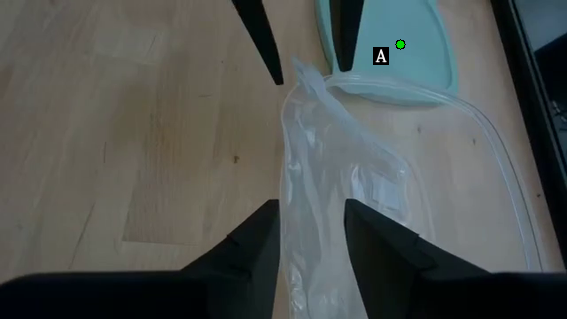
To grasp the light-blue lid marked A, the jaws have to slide right.
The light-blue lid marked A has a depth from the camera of 29 cm.
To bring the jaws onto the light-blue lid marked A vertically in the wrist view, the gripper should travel 6 cm up.
